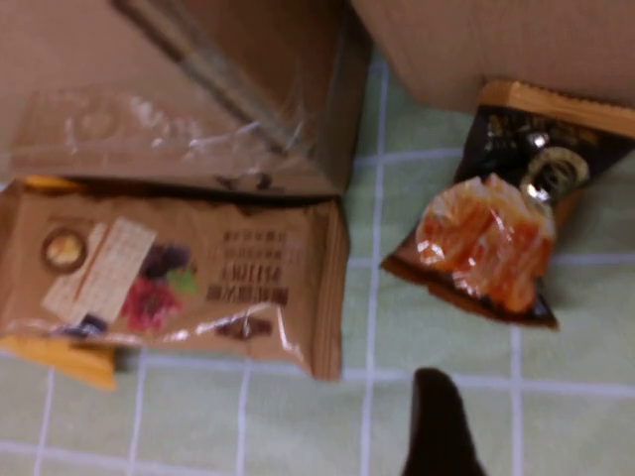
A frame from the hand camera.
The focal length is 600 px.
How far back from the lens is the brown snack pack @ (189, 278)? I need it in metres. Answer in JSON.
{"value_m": 0.219}

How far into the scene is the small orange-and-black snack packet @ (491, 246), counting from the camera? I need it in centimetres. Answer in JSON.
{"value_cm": 18.8}

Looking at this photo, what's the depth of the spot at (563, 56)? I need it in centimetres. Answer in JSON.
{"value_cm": 16.6}

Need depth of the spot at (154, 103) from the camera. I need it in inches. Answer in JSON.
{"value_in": 6.1}

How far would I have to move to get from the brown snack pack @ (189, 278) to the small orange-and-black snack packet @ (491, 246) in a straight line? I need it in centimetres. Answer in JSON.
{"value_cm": 10.6}

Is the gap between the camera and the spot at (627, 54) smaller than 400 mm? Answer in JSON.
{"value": true}

